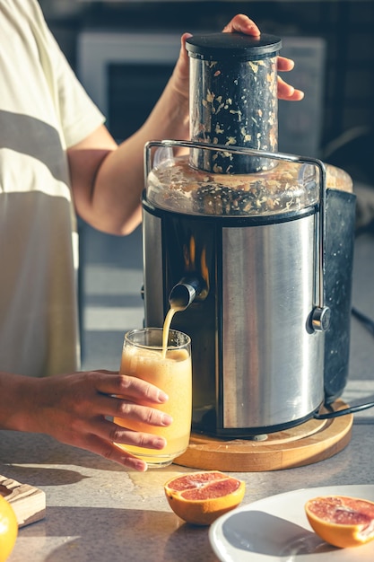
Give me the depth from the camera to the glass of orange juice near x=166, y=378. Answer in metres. The glass of orange juice near x=166, y=378 has a depth from the camera of 1.449 m.
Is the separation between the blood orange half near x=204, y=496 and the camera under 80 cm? no
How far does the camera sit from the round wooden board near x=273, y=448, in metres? The distance between the lens and the round wooden board near x=273, y=448 is 1.514 m.
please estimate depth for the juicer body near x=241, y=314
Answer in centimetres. In camera coordinates, the juicer body near x=241, y=314 has a depth of 148.1 cm.
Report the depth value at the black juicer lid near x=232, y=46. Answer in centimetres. The black juicer lid near x=232, y=46 appears at a camera distance of 146.8 cm.
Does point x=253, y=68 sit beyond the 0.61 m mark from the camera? yes
